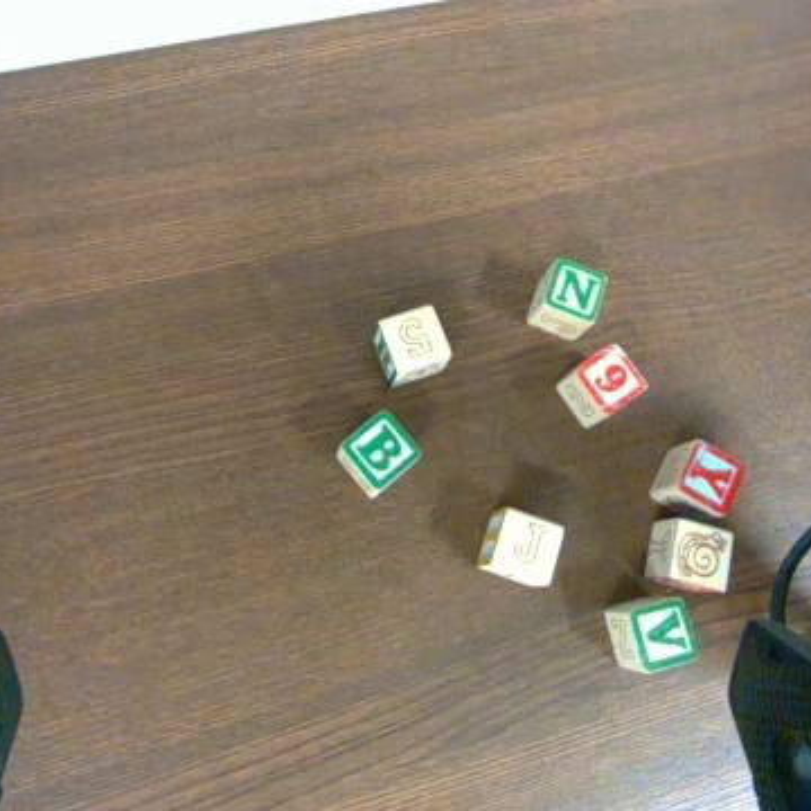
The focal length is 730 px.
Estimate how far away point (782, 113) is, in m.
0.483
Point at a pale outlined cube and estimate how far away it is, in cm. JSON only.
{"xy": [652, 627], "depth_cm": 35.4}
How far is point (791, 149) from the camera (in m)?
0.476
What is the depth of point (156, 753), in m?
0.344
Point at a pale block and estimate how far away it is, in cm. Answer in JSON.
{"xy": [521, 539], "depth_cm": 35.9}
